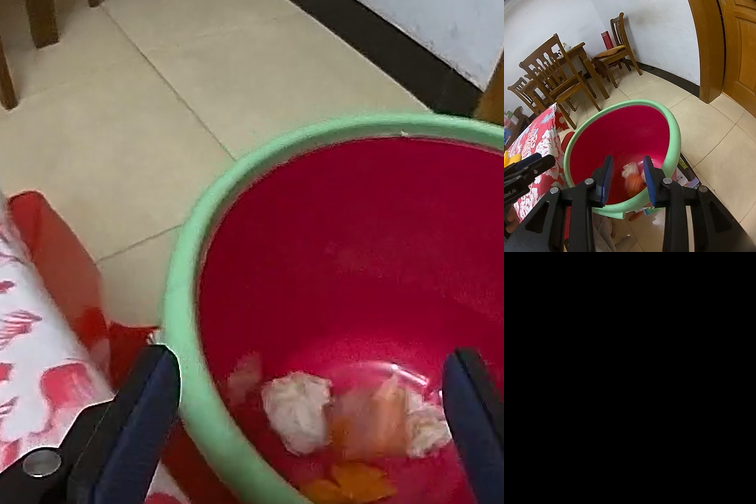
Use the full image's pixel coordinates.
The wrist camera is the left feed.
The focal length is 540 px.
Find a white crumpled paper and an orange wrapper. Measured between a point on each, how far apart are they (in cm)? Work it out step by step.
White crumpled paper: pixel (298, 406), depth ≈ 40.1 cm
Orange wrapper: pixel (350, 485), depth ≈ 36.7 cm
Difference in the image plane ≈ 6.6 cm
Depth difference = 40.1 - 36.7 = 3.4 cm
Total distance = sqrt(difference in the image plane^2 + depth difference^2) = sqrt(6.6^2 + 3.4^2) = 7.4 cm
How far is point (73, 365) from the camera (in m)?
0.161
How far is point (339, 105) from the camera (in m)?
1.191
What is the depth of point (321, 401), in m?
0.411
